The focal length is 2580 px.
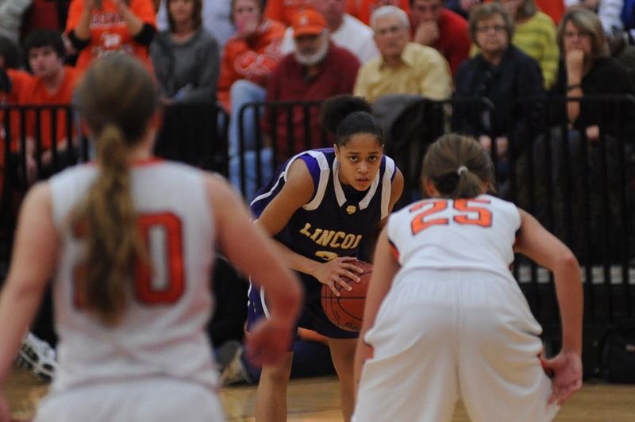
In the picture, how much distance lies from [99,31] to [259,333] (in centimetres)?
1364

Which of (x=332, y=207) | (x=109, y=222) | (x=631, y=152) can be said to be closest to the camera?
(x=109, y=222)

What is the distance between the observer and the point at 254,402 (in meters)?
15.9

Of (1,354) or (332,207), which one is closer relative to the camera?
(1,354)

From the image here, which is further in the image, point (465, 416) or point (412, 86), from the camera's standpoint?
point (412, 86)

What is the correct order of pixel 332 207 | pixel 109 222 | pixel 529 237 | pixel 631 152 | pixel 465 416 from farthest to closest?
1. pixel 631 152
2. pixel 465 416
3. pixel 332 207
4. pixel 529 237
5. pixel 109 222

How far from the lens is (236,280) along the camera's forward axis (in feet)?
60.2

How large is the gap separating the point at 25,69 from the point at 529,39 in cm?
502

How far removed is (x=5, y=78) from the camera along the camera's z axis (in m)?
19.9

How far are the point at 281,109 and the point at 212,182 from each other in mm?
12131

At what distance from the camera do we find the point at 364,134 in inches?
451

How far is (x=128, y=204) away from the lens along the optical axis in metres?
5.97

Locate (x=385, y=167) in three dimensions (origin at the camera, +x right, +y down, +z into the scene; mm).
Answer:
(318, -203, 12078)

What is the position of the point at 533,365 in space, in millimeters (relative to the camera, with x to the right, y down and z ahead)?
(708, 505, 8430)

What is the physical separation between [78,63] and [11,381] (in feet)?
10.7

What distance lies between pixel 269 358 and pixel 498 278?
171 cm

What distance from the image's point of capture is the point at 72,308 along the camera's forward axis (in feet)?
19.8

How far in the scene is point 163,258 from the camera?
6055 millimetres

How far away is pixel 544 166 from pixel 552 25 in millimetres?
1866

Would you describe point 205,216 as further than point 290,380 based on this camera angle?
No

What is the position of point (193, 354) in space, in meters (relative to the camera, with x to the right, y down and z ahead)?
(-0.29, 0.34, 6.10)

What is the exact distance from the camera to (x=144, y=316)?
6.04 metres

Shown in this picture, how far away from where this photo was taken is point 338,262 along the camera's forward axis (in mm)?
11789
